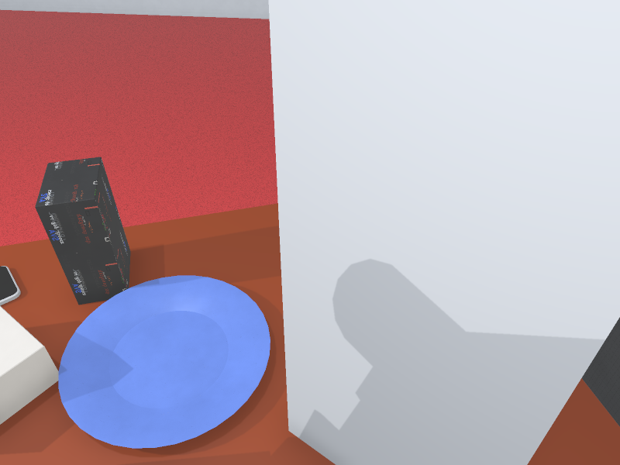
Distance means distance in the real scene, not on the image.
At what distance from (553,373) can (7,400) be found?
547 millimetres

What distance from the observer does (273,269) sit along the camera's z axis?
28.92 inches

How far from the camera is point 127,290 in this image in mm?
677

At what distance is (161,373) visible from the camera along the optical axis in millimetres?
592

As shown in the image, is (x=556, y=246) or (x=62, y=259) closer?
(x=556, y=246)

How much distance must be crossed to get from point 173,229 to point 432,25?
658 millimetres

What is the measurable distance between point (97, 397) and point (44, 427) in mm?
60

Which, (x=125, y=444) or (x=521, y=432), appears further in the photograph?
(x=125, y=444)

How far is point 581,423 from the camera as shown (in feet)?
1.807

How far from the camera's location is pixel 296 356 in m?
0.443

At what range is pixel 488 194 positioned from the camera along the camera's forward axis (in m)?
0.239

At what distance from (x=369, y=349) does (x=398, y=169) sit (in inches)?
6.30

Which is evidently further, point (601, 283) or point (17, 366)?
point (17, 366)

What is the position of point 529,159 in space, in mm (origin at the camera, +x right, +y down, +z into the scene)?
(96, -32, 217)

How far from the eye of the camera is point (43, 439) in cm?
53.4

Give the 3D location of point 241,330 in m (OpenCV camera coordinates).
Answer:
(-0.088, 0.126, 0.635)

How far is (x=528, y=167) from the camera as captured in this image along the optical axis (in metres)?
0.220
